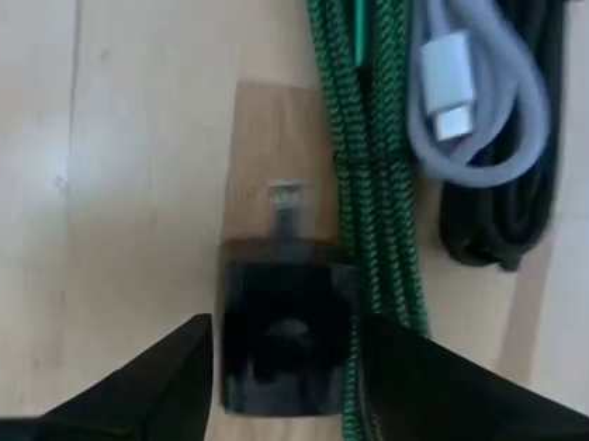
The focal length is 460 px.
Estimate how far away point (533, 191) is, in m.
0.107
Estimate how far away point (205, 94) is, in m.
0.123
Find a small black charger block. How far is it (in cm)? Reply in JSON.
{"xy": [290, 305], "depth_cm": 10.7}
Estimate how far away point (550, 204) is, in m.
0.108
